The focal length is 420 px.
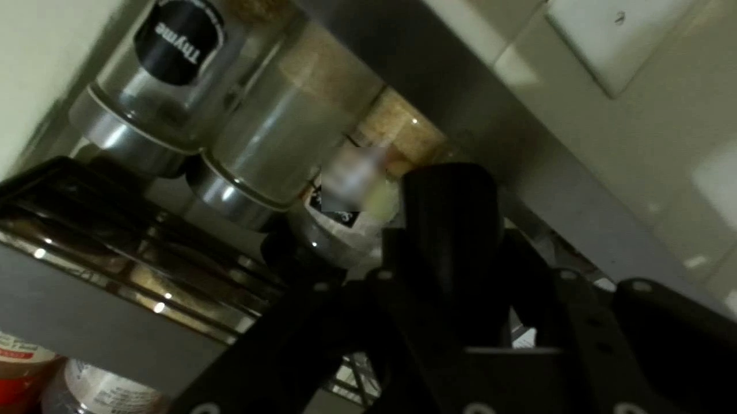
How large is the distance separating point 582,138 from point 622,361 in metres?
0.20

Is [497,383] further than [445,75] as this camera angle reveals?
No

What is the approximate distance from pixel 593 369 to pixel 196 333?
0.370 feet

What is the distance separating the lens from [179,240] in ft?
0.65

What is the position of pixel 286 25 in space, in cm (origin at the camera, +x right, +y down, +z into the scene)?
(-3.2, -7.0, 16.0)

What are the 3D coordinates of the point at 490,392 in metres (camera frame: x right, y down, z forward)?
(0.020, 0.032, 0.073)

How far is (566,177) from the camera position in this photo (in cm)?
15.3

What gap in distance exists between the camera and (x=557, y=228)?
161 mm

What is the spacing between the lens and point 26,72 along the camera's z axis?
0.15 metres

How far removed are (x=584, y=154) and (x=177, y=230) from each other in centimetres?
23.3

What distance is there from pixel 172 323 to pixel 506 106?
0.13 meters

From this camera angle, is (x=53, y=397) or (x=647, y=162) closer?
(x=53, y=397)

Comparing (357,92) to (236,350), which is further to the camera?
(357,92)

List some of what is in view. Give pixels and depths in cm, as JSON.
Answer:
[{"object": "jars", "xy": [281, 121], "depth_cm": 16.2}]

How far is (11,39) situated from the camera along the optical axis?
0.15 meters

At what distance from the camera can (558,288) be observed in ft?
0.39

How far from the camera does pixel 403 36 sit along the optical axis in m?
0.12

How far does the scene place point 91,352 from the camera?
128 millimetres
